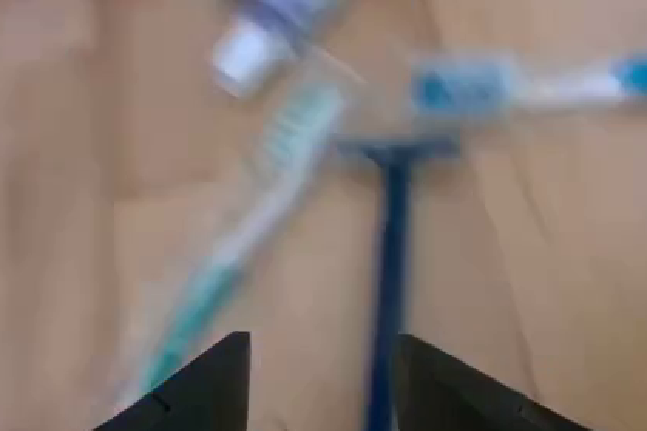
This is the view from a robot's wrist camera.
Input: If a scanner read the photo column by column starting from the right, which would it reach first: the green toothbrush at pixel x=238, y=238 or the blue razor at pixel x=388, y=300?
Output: The blue razor.
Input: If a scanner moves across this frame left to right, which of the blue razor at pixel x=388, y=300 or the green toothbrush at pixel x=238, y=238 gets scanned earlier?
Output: The green toothbrush.
